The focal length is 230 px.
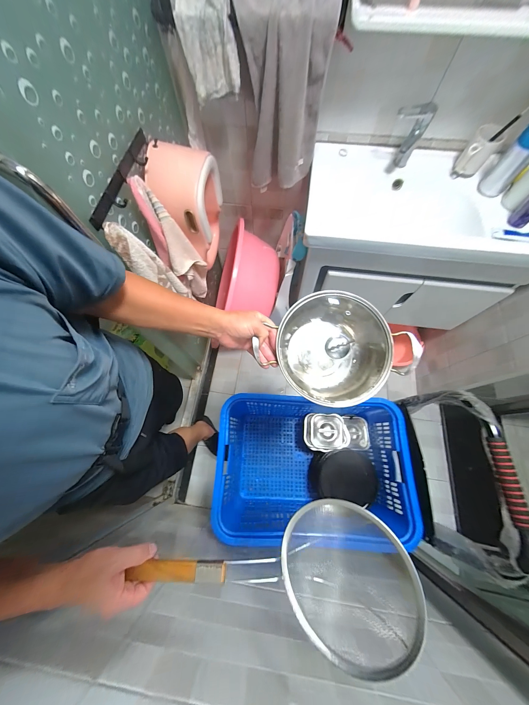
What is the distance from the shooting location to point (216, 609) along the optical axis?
1.646ft

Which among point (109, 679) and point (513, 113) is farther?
point (513, 113)

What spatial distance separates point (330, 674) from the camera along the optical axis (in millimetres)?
400

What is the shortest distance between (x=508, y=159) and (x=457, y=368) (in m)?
0.788

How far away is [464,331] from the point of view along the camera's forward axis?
1.062 meters

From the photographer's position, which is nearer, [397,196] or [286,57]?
[286,57]

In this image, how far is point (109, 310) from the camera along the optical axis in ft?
1.242

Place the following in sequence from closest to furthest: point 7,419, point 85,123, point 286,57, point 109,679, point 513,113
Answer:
point 7,419, point 109,679, point 85,123, point 286,57, point 513,113

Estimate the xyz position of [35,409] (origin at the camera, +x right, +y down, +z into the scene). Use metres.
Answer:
(-0.204, 0.051, 0.201)

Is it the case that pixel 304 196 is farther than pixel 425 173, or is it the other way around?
pixel 304 196

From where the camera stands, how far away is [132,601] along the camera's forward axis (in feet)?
1.084

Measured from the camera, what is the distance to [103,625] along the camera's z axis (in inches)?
16.69

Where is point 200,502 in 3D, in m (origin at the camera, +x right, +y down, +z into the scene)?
(-0.324, 0.762, 1.147)

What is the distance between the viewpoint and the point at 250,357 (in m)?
1.401

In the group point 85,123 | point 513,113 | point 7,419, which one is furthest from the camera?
point 513,113

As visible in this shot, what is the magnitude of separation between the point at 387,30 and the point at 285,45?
9.94 inches

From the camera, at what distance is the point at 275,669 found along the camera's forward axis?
1.299 ft

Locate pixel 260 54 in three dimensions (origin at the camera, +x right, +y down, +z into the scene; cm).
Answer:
(-1.0, -78.5, 59.5)

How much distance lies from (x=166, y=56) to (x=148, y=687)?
1.534m

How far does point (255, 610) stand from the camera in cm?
51.3

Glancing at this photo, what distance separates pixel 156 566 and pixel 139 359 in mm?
388

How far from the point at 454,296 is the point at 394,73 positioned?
744 mm

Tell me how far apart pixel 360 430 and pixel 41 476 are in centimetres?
103.4
